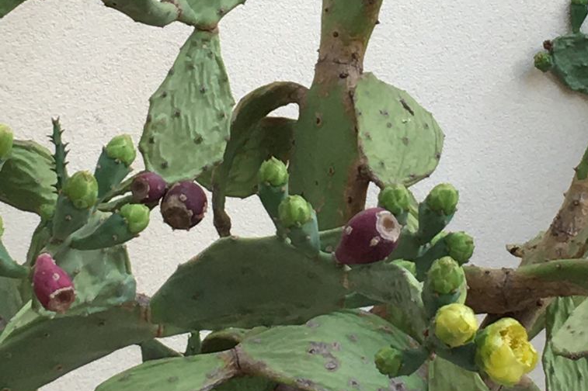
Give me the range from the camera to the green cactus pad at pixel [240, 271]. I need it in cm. around 156.5 cm
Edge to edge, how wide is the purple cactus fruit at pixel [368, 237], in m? around 0.048 m
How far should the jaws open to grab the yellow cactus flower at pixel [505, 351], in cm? around 5.5 cm
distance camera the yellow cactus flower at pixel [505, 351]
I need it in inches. around 54.2 in
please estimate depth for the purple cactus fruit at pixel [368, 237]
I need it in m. around 1.462 m
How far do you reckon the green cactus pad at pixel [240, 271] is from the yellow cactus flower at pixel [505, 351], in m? around 0.307 m
